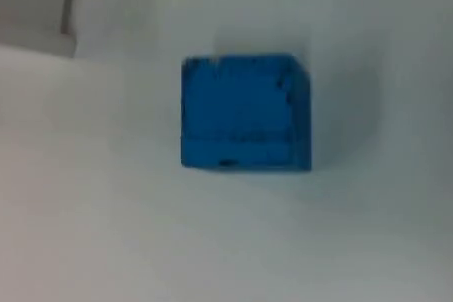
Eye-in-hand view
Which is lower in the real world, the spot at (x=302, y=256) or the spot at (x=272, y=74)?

Of the spot at (x=302, y=256) and the spot at (x=272, y=74), the spot at (x=302, y=256) is lower.

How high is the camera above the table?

The camera is 12 inches above the table.

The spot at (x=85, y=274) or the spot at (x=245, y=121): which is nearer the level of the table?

The one that's lower is the spot at (x=85, y=274).

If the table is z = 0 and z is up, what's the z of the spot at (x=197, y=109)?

Relative to the table, the height of the spot at (x=197, y=109) is 2 inches.

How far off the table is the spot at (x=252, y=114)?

The spot at (x=252, y=114) is 2 inches above the table.

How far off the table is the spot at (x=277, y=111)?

Relative to the table, the height of the spot at (x=277, y=111) is 2 inches.

